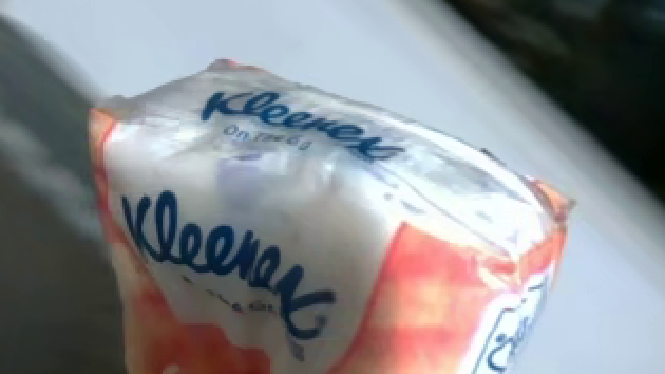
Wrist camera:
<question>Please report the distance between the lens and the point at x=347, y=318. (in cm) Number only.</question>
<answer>7.1</answer>
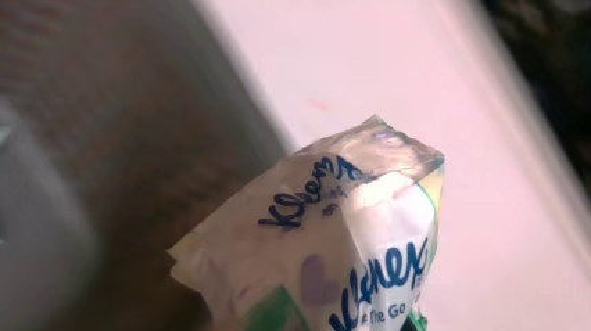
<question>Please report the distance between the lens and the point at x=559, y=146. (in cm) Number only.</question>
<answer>48.5</answer>
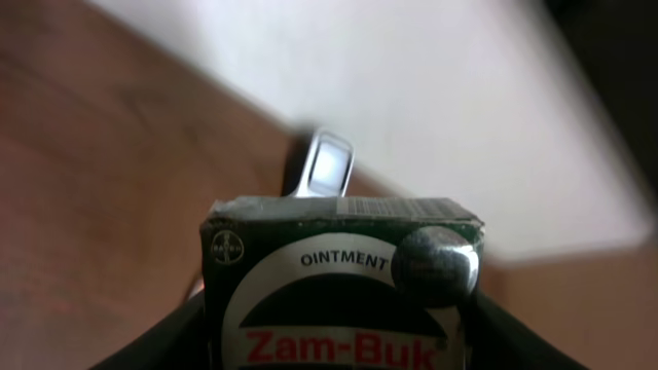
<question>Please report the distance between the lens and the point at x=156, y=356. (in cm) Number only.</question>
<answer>6.4</answer>
